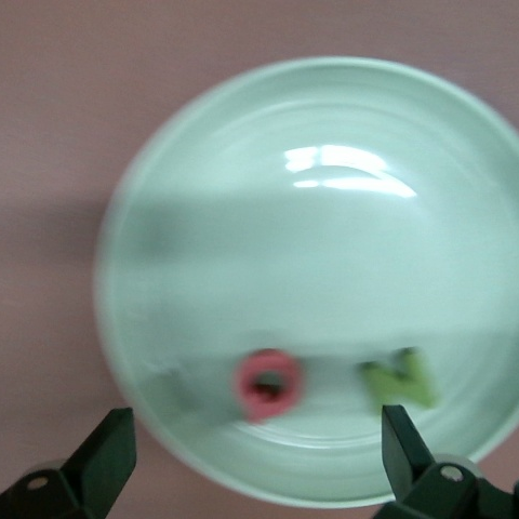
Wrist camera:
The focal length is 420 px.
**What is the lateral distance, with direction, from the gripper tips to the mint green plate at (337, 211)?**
3.5 cm to the right

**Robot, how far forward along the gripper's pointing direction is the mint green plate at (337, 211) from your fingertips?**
About 3.6 cm

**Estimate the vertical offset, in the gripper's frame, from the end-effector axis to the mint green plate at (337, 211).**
7.9 cm up

